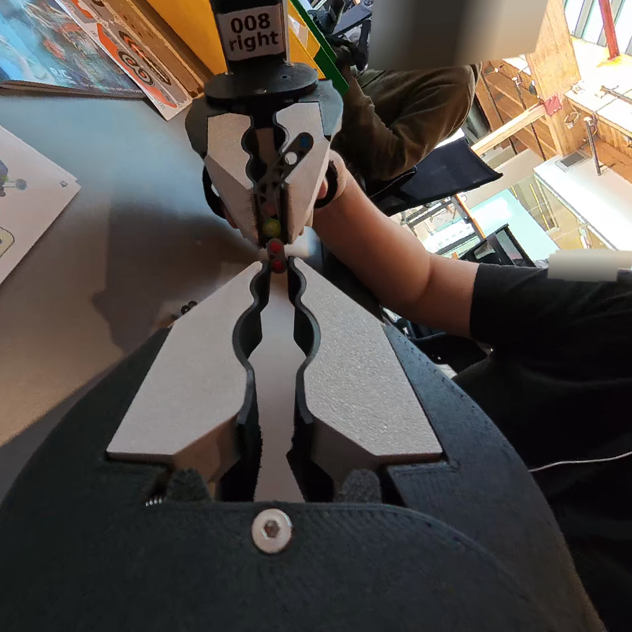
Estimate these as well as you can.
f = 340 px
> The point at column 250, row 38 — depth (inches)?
7.9 inches
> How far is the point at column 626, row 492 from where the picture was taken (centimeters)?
31.1 centimeters
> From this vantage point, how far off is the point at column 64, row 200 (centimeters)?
16.0 centimeters
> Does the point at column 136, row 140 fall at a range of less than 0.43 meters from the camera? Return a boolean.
true
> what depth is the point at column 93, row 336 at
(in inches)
5.8 inches
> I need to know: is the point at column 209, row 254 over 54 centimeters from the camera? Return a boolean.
false
